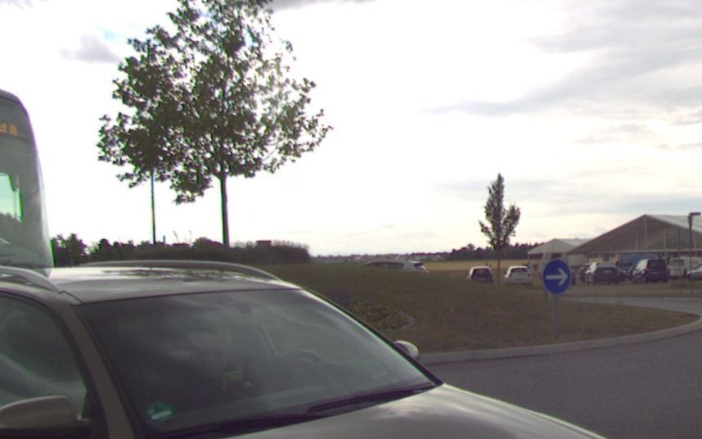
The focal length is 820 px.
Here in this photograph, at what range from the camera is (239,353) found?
13.9ft

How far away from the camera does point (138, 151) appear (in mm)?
21292

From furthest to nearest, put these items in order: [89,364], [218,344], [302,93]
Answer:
[302,93], [89,364], [218,344]

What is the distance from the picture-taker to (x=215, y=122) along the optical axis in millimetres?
19767

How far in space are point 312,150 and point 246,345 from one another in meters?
17.5

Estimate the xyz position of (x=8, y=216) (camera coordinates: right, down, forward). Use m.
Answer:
(-3.30, -0.01, 8.81)

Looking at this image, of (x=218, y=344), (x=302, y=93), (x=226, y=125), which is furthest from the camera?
(x=302, y=93)

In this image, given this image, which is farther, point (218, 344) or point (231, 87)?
point (231, 87)

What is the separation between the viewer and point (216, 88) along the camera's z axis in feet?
68.6

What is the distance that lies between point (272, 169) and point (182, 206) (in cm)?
373

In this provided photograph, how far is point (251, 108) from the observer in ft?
63.5

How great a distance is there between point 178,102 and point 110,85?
2315 millimetres

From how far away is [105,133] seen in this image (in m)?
21.2

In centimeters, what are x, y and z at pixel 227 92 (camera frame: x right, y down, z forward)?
(-286, -294, 2062)

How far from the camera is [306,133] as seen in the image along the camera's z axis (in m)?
20.7

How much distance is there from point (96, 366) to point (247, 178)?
19.7 meters

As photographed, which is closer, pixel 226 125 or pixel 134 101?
pixel 226 125

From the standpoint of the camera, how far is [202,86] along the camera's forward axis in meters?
24.1

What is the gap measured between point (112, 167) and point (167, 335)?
730 inches

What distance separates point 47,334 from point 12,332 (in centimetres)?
12

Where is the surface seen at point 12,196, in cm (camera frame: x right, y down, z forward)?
(-331, -20, 896)

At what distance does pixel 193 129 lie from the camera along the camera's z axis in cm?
1978

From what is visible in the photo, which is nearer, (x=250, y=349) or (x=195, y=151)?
(x=250, y=349)
